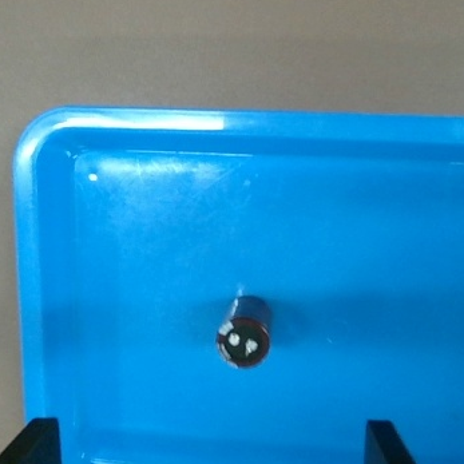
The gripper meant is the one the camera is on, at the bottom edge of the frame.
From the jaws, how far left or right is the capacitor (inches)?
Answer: right by 0.4 inches
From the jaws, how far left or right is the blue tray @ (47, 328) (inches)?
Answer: left by 4.4 inches
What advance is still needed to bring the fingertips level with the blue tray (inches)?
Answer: 6.1 inches
